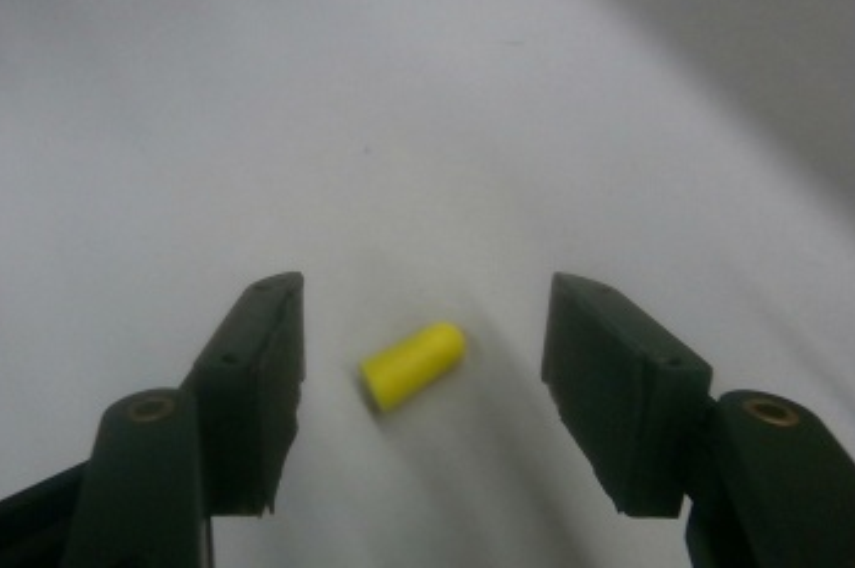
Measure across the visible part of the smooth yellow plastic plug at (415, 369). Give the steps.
Actual size ≈ 1.1 cm
Edges: (399, 342), (425, 386)
Size in the image = √((425 − 399)² + (386 − 342)²) = 51 px
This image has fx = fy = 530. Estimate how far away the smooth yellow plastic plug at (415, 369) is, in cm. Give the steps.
Distance = focal length × actual size ÷ size in the image = 530 × 1.1 ÷ 51 = 11.4 cm
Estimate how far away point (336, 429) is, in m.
0.125
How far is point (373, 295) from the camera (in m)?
0.135
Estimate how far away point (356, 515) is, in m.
0.118
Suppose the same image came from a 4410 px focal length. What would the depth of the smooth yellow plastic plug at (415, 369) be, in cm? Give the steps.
Distance = focal length × actual size ÷ size in the image = 4410 × 1.1 ÷ 51 = 95.1 cm
